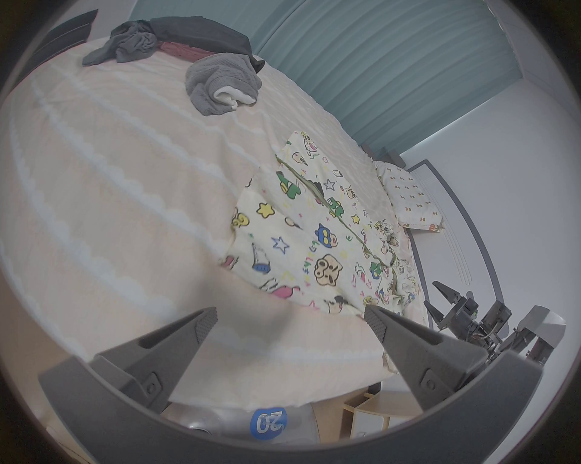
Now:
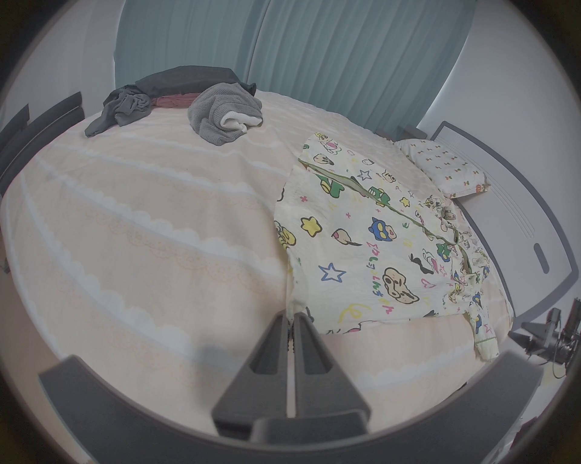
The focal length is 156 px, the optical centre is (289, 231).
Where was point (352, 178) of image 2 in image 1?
[318, 184]
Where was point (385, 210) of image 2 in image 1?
[334, 221]
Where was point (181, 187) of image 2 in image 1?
[158, 151]
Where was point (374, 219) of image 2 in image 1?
[320, 225]
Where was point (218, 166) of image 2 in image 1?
[198, 139]
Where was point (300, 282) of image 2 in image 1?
[240, 264]
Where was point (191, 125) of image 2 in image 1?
[186, 85]
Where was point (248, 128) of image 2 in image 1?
[239, 105]
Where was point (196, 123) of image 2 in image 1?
[191, 85]
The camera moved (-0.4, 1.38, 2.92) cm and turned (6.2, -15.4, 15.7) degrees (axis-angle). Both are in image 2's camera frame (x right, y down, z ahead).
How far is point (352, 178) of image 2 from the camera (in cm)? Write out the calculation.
Same point in image 1: (318, 184)
Lens distortion: small
Without the rotation = (318, 184) rotated by (-6.2, 15.4, -15.7) degrees = (350, 187)
Parallax in y = 187 - 178 = 9 px, too small to triangulate
Depth by eye ≈ 27.0 cm
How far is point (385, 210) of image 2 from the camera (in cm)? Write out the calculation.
Same point in image 1: (334, 221)
Lens distortion: too large to triangulate
Depth by eye ≈ 23.3 cm
